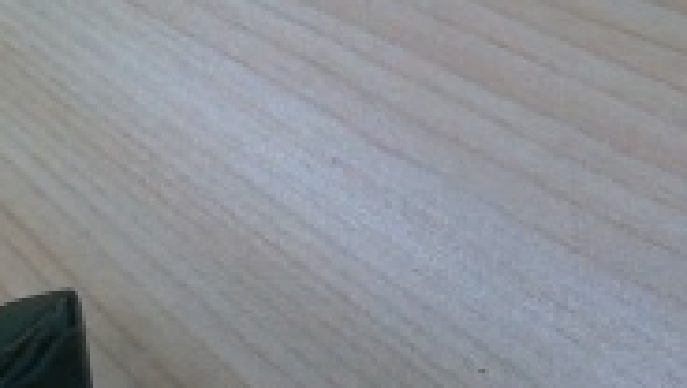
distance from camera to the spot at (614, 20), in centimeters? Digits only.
13

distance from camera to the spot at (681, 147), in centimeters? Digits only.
11

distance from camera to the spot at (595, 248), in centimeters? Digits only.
11

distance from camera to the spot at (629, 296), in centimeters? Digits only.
10

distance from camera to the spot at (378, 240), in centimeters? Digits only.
11

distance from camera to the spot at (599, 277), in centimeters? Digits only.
10

